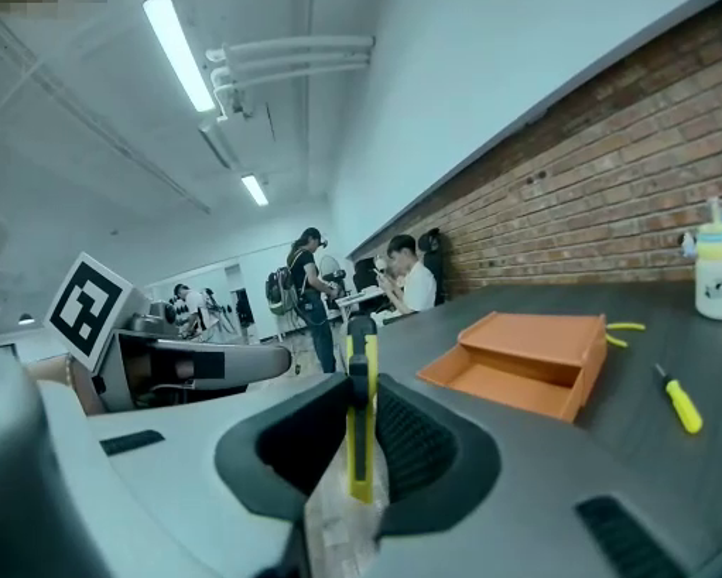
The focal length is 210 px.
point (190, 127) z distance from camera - 1.81 metres
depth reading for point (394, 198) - 1.75 metres
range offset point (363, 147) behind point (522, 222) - 1.16 metres
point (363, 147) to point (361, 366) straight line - 2.44 metres
